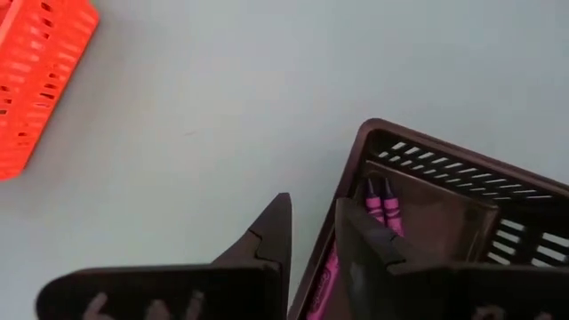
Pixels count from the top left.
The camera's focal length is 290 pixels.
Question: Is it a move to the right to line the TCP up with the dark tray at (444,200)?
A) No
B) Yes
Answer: B

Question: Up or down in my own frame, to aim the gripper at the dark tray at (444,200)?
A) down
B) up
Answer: A

